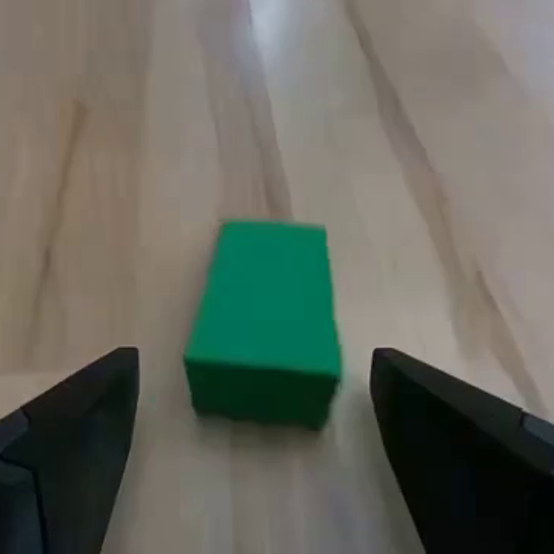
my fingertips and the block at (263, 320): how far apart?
11 mm
